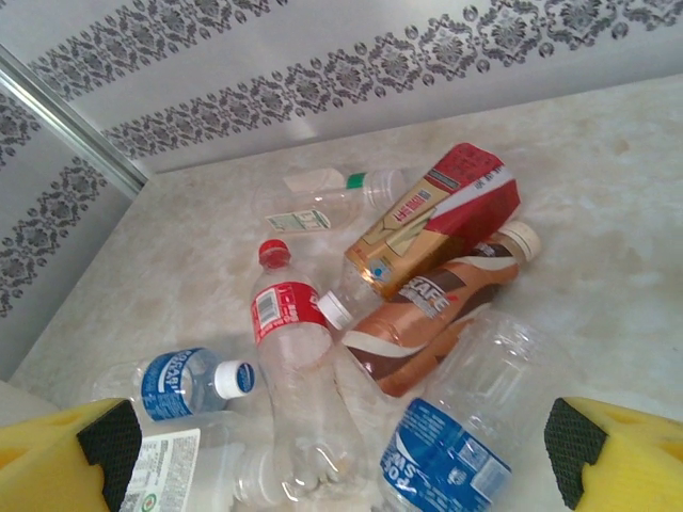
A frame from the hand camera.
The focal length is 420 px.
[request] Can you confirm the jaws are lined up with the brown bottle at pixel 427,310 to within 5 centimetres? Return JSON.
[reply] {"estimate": false}
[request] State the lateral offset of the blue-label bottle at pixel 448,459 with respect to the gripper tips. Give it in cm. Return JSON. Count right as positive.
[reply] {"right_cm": 5.6}
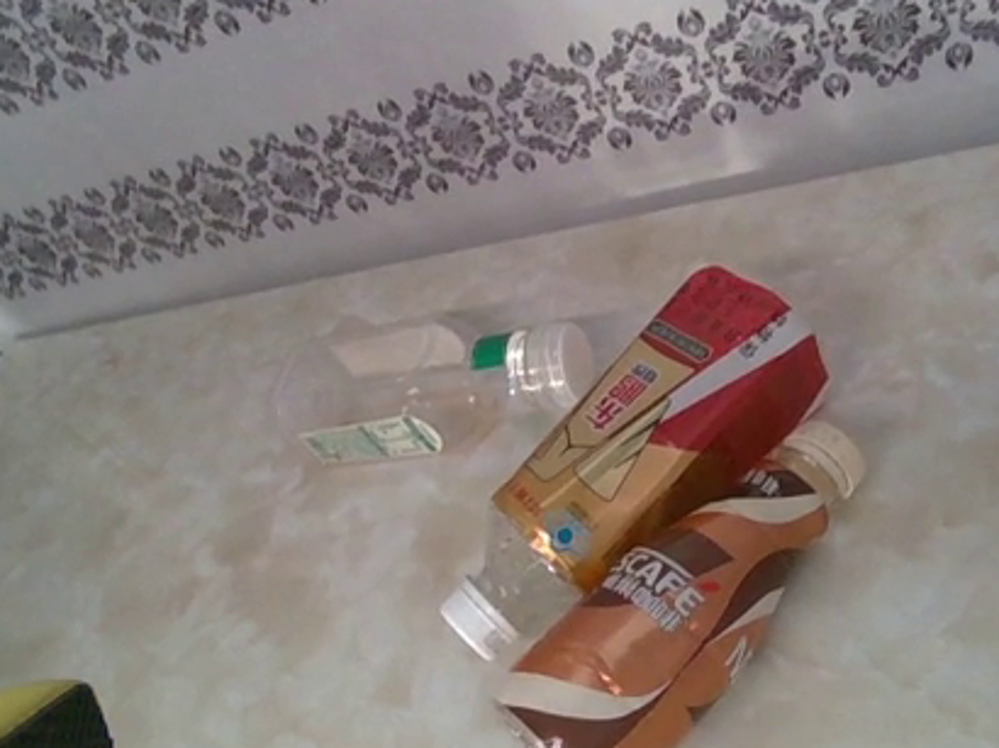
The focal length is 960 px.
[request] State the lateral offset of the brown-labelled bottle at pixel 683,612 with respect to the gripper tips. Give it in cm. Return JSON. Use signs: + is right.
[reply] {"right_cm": 3.7}
